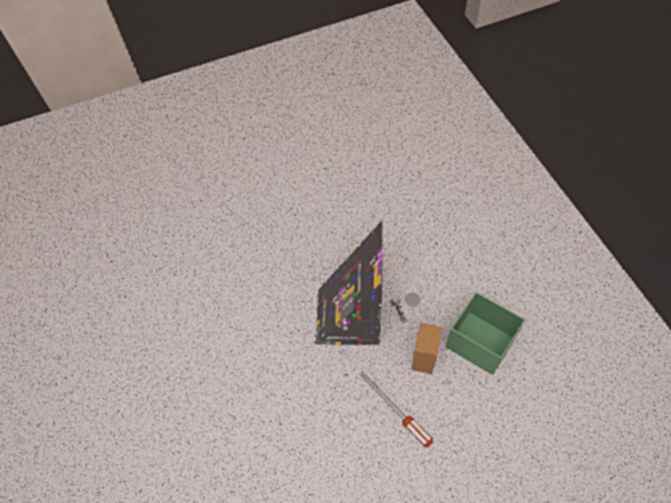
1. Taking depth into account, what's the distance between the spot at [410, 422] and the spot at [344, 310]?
~16.2 cm.
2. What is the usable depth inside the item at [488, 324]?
~5.6 cm.
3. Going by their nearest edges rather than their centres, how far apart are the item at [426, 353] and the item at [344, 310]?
~4.8 cm.
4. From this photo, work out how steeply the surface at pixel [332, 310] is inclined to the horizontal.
~62°.
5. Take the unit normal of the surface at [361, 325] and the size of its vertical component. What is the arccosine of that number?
~90°.
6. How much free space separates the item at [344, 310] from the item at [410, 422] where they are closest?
~4.2 cm.
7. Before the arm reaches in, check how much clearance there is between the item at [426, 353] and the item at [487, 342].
~1.1 cm.
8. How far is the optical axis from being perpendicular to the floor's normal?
~57°.
